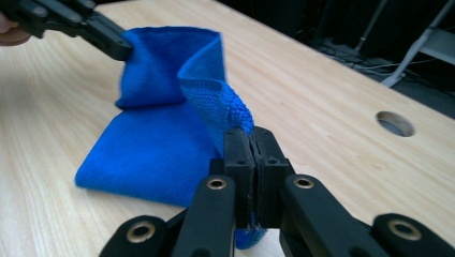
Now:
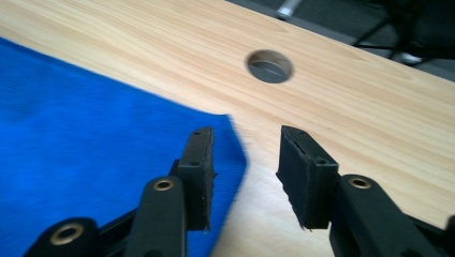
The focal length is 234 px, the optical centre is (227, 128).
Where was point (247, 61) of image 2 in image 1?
[376, 116]
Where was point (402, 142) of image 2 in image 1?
out of view
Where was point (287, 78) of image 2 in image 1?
[407, 136]
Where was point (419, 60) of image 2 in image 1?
out of view
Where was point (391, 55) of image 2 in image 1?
out of view
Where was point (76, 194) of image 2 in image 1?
hidden
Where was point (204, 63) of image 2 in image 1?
[345, 109]
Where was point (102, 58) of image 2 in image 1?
[278, 89]
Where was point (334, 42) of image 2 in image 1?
[451, 120]
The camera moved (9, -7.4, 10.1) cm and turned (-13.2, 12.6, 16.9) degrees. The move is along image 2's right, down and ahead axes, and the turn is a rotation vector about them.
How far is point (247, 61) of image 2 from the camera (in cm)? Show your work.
Match in image 1: (376, 116)
Lens distortion: small
Corrected for the turn = (376, 116) rotated by (13.2, -12.6, -16.9) degrees = (301, 31)
Shift in x = 301 − 247 = 54 px
Pixels from centre = 301 − 227 = 74 px
Depth = (focal length × move right − pixels from centre × move ahead) ÷ shift = (234 × 9 − 74 × 10.1) ÷ 54 = (2106 − 747.4) ÷ 54 = 1358.6 ÷ 54 = 25.2 cm
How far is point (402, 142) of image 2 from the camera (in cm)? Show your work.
Match in image 1: out of view, so can't triangulate
Estimated depth ≈ 20.3 cm
